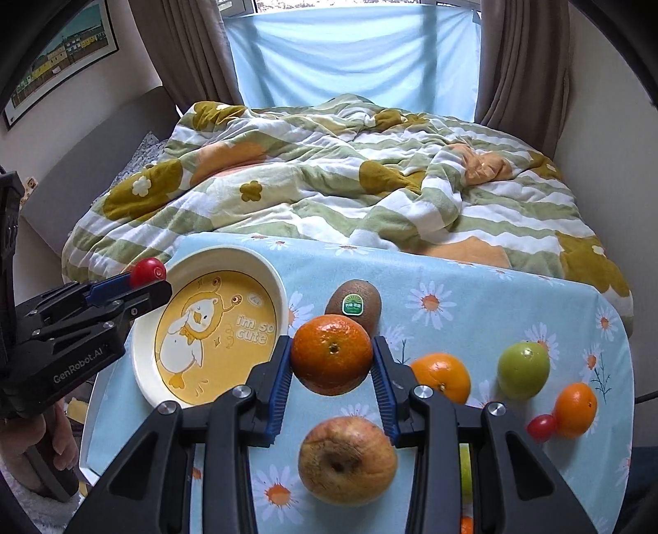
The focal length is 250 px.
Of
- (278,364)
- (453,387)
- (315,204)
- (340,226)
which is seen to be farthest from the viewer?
(315,204)

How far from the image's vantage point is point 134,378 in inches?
9.13

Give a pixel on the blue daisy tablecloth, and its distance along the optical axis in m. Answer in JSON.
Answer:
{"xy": [452, 288], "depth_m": 0.256}

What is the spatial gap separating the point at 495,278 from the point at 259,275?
10.80 inches

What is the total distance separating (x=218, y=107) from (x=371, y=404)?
1119 mm

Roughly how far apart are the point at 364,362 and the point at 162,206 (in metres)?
0.876

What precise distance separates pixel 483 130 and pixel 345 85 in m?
0.750

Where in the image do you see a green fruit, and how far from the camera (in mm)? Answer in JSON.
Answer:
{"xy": [523, 370], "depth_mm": 155}

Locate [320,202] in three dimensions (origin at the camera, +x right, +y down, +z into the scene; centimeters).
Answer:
(-2.5, -20.0, 62.4)

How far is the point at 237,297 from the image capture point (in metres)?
0.273

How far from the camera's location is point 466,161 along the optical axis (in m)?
0.611

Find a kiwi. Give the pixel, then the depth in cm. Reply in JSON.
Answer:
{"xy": [358, 298], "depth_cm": 22.4}

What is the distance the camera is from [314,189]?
64.9 centimetres

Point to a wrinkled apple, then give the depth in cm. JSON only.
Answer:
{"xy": [348, 460], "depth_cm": 13.2}

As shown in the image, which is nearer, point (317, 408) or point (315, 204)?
point (317, 408)

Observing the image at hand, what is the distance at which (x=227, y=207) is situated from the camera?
2.091ft

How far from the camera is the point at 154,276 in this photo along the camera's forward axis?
0.151 meters

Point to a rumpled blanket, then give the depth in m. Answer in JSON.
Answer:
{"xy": [329, 173], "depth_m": 0.637}

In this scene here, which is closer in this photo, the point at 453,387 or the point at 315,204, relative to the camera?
the point at 453,387

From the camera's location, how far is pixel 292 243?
0.324 meters

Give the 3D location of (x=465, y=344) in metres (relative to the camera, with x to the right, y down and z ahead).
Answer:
(0.135, 0.064, 0.220)

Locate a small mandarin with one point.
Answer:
(575, 409)

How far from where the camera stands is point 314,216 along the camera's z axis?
1.842ft
